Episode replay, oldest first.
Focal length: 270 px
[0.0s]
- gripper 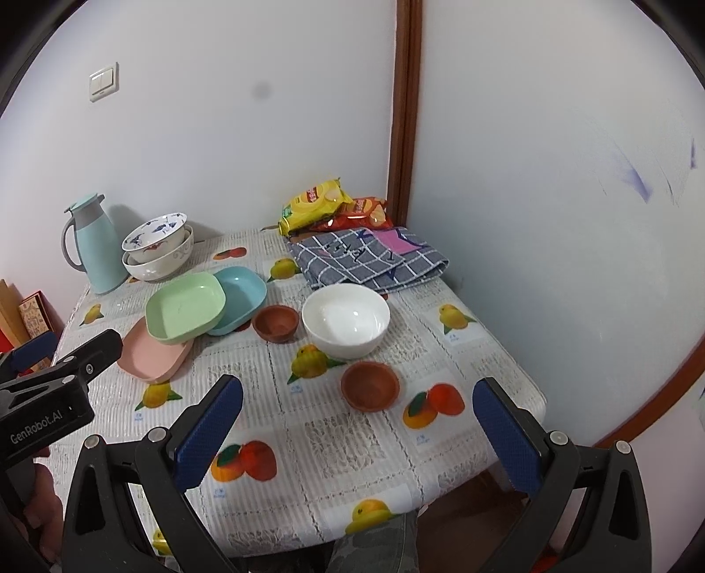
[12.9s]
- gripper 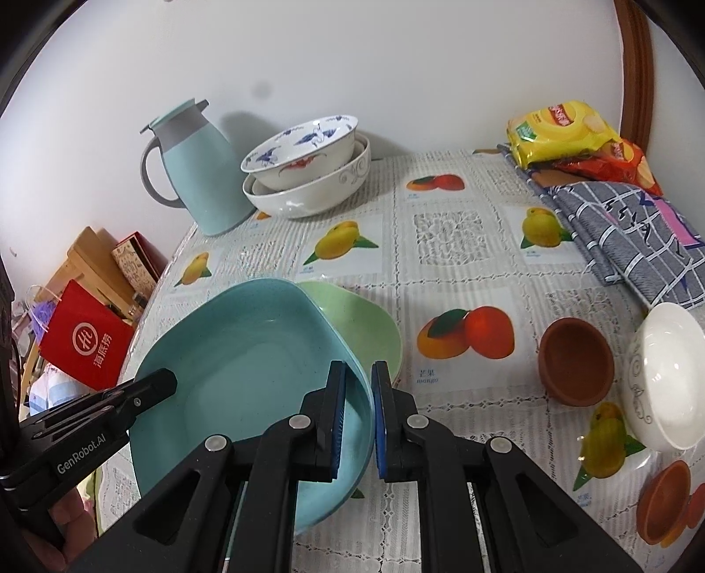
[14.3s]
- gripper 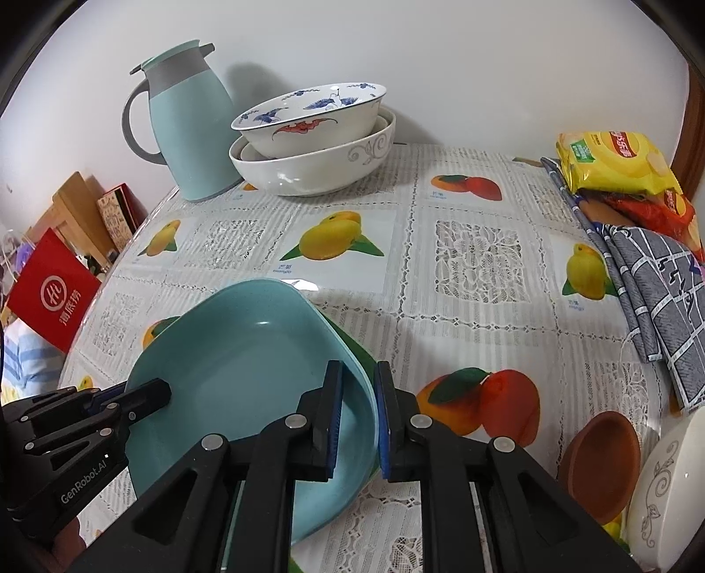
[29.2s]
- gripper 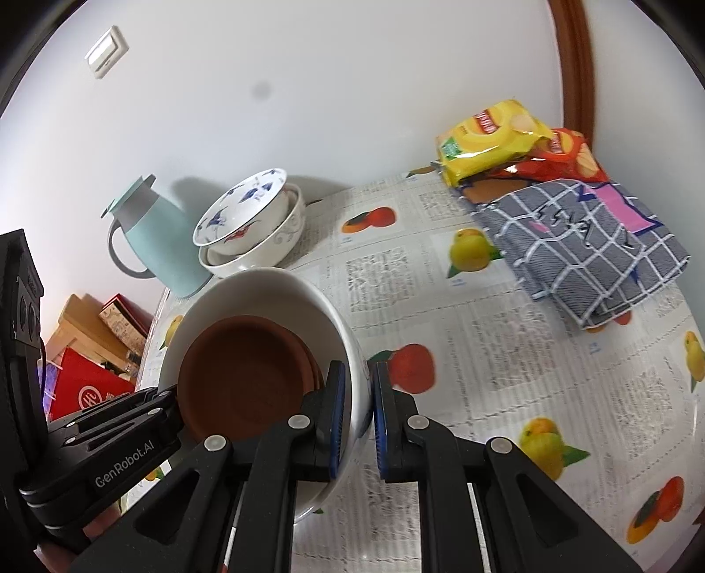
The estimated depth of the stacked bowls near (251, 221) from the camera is 13 in.
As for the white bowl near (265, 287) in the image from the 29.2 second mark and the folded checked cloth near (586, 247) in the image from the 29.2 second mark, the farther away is the folded checked cloth.
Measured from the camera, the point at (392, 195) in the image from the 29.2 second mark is 17 in away.
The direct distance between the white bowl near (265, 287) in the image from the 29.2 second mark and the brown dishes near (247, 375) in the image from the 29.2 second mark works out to 2 in.
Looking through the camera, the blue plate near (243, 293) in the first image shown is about 18 in away.
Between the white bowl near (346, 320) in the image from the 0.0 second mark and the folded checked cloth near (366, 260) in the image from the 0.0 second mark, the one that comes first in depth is the white bowl.
